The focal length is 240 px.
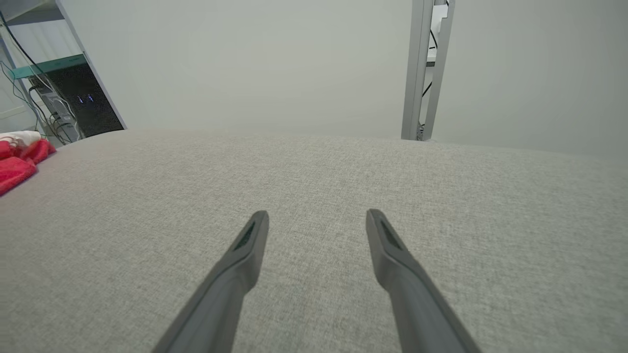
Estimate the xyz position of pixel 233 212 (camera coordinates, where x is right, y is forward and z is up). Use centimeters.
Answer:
(-5.8, 17.9, -2.7)

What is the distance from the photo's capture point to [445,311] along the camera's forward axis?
2.40 inches

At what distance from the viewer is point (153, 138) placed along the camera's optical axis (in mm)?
368

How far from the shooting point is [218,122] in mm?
704

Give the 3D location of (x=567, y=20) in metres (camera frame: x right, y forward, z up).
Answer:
(0.385, 0.341, 0.235)

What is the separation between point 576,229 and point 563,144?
436mm

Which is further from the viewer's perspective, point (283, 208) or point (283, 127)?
point (283, 127)

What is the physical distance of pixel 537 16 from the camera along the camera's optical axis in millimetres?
354

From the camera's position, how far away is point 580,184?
17.6cm

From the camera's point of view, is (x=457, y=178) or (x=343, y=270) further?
(x=457, y=178)

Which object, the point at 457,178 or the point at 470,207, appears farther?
the point at 457,178

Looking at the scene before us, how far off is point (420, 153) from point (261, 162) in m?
0.159

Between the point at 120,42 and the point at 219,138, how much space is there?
24.31 inches

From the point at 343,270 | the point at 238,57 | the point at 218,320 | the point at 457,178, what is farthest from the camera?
the point at 238,57

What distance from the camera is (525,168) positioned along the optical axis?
0.201 metres

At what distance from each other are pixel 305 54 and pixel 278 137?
0.287 metres

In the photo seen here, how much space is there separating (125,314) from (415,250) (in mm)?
155

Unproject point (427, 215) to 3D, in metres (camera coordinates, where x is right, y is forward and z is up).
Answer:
(0.074, 0.157, -0.026)

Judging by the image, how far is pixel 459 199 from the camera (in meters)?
0.169

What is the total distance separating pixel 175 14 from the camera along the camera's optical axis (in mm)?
561

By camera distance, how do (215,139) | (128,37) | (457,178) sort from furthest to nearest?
(128,37) > (215,139) > (457,178)

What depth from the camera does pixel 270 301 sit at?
0.117 metres

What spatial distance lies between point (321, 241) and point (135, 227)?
139mm
